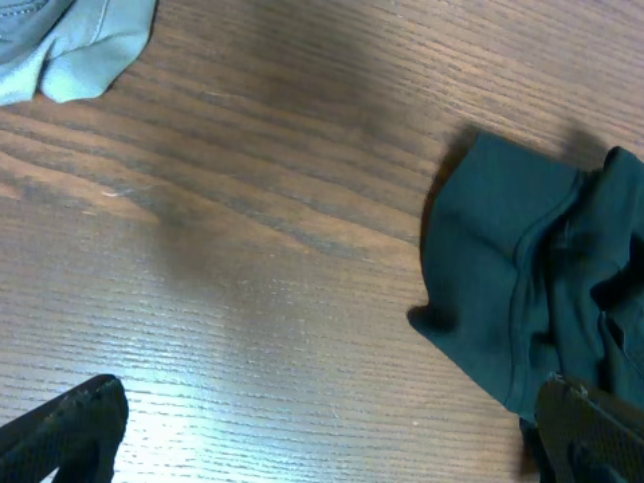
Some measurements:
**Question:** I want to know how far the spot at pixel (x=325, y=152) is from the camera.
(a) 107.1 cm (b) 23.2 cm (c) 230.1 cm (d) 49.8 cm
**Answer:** b

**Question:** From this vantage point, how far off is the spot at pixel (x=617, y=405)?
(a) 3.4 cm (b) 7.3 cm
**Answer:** b

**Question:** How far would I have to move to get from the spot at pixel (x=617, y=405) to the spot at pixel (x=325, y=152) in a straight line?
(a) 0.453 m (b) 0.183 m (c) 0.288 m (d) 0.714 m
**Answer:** b

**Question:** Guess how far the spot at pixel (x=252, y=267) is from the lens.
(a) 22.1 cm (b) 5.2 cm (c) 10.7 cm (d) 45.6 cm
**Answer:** a

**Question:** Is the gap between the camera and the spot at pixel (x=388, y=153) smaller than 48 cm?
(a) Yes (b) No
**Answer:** a

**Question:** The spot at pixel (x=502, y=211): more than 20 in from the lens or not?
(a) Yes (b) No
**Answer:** b

